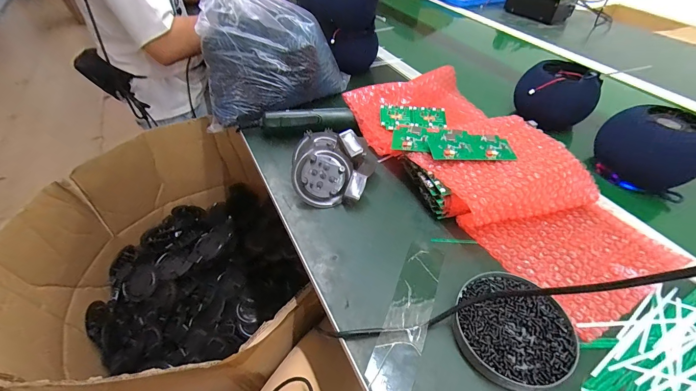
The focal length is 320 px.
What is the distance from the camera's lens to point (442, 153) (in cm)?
43.0

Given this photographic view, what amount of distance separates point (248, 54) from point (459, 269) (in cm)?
49.3

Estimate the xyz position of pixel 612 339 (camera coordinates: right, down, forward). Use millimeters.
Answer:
(271, 147, 326)

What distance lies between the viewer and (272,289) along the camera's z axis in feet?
2.884

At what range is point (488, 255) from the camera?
15.66 inches

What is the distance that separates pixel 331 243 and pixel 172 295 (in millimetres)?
639

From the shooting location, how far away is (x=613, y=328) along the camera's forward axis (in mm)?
335

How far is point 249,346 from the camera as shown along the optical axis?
423 millimetres

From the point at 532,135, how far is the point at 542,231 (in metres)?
0.148

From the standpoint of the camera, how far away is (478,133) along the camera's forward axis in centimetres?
47.9

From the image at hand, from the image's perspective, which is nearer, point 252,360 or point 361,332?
point 361,332

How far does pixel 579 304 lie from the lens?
0.351 m

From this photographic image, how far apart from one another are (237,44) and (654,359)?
0.691m

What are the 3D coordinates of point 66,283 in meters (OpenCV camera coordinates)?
(-0.632, 0.199, 0.715)

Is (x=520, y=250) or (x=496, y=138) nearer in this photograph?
(x=520, y=250)

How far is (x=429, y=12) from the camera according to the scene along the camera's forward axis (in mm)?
1340

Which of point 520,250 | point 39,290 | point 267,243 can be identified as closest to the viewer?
point 520,250

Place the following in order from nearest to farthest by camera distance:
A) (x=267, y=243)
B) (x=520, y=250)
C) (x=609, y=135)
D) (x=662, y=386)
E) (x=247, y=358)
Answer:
(x=662, y=386) → (x=520, y=250) → (x=247, y=358) → (x=609, y=135) → (x=267, y=243)

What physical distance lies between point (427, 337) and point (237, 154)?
741 millimetres

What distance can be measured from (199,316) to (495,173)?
0.799m

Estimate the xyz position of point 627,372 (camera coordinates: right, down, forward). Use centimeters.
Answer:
(26.8, 16.9, 30.4)

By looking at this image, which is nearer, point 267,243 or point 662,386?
point 662,386

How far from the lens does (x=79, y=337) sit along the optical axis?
68.7 cm
